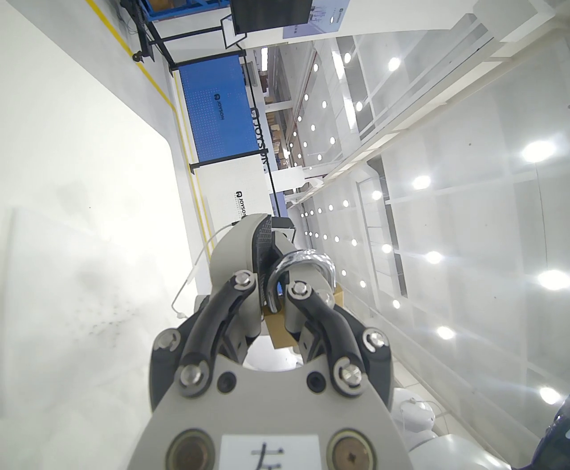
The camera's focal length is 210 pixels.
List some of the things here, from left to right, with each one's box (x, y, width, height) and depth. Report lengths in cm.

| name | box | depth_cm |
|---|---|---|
| blue partition panel | [179, 55, 79, 107] | 285.5 |
| black monitor | [230, 0, 82, 34] | 194.1 |
| blue poster | [283, 0, 67, 39] | 244.8 |

